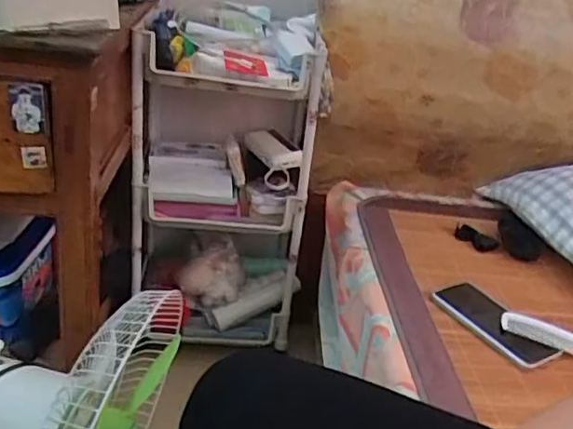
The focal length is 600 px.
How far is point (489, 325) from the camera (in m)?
0.79
